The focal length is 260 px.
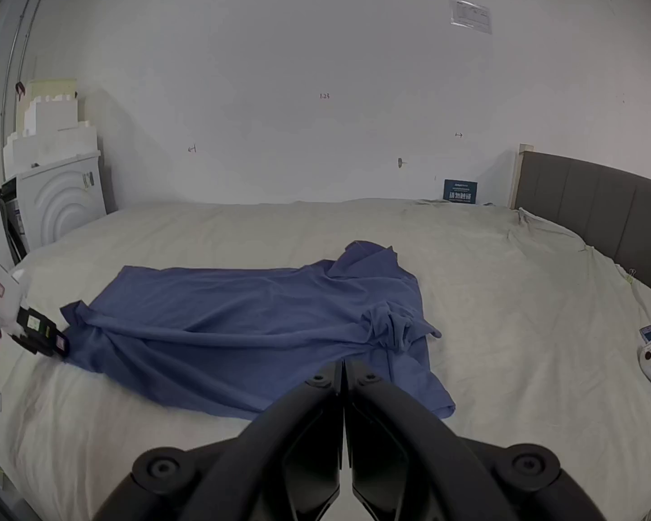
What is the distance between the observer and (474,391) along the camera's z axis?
246 millimetres

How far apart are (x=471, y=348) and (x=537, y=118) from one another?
51.70 inches

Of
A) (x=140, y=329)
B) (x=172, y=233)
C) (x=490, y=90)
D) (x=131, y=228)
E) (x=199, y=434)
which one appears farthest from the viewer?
(x=490, y=90)

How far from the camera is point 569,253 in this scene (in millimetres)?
507

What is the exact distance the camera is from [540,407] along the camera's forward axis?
20.1cm

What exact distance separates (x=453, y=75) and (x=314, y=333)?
1.189m

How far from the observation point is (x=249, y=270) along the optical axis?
1.669ft

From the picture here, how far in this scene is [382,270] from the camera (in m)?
0.474

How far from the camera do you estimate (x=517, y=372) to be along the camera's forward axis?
25.6cm

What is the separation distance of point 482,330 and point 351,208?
68.2 cm

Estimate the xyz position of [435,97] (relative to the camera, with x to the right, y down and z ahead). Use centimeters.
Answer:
(46.6, -71.2, 89.7)

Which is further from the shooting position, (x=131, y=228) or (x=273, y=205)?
(x=273, y=205)

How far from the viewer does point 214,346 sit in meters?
0.315

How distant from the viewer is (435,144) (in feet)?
3.246

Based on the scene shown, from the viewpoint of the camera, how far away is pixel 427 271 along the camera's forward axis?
49.8cm

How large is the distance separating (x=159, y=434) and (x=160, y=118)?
1.362 meters

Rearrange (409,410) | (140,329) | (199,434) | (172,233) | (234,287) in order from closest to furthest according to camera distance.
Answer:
(409,410)
(199,434)
(140,329)
(234,287)
(172,233)

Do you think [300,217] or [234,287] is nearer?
[234,287]

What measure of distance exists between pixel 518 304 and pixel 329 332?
348 mm

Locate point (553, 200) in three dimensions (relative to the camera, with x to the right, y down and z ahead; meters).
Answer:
(0.853, -0.220, 0.688)

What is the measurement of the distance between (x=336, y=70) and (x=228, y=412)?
1168 millimetres

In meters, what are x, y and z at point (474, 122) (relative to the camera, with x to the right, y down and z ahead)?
(0.670, -0.631, 0.921)

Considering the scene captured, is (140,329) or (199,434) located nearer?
(199,434)
